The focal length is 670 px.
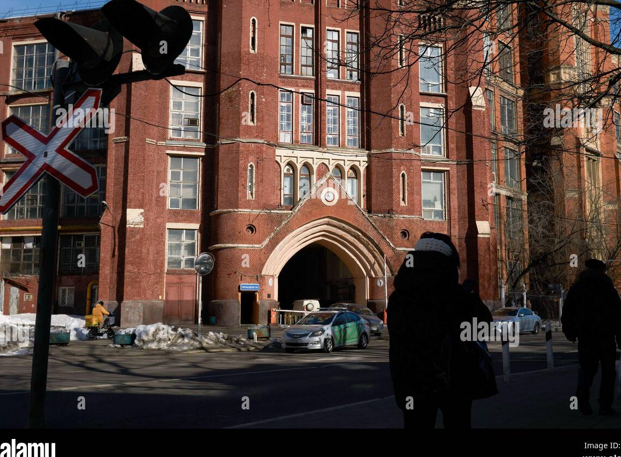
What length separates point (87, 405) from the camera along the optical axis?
9.77m

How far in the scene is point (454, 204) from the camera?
135ft

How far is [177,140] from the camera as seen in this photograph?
38.3 m

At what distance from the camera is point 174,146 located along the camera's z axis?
38106mm

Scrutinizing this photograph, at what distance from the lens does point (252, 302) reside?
121 ft

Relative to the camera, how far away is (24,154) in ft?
18.3

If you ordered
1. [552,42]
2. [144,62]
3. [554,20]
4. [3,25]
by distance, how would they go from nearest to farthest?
[144,62] < [554,20] < [552,42] < [3,25]

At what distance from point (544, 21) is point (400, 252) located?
91.5 ft

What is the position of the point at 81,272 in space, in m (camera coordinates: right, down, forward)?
(-14.03, 2.67, 41.32)

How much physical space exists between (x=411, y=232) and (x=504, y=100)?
47.1ft

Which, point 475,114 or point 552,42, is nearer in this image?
point 552,42

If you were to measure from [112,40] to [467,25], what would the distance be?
5.47 meters

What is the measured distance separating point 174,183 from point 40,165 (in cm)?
3352

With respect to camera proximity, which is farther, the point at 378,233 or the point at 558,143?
the point at 558,143

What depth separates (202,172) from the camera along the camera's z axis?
38561 mm

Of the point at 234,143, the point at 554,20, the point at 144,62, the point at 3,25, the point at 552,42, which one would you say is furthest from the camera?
the point at 3,25

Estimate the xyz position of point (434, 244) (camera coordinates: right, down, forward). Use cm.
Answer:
(85, 11, 456)

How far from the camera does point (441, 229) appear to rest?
40.0 m

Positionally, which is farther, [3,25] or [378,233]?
[3,25]

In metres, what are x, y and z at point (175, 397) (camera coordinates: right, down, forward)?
(-2.13, 2.68, 10.71)

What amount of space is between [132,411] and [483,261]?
3317 cm

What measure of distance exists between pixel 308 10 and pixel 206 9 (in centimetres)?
608

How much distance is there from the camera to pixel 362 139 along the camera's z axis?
3987cm
